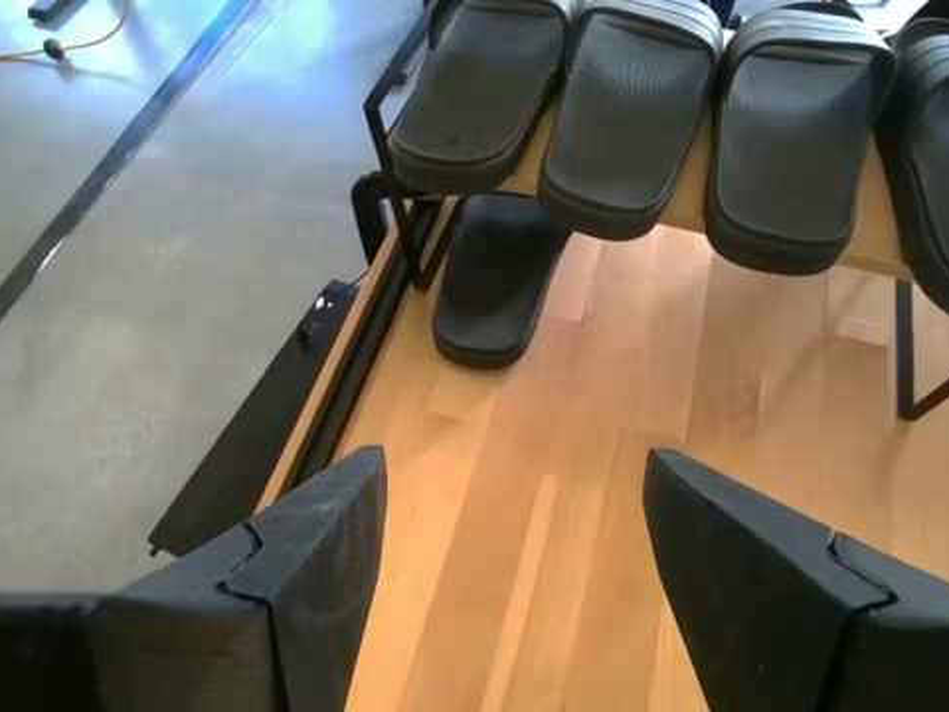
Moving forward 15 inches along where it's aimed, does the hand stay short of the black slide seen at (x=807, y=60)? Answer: no
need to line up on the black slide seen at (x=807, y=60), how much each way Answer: 7.6 inches right and 3.8 inches up
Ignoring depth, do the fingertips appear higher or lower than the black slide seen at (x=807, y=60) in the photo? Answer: lower
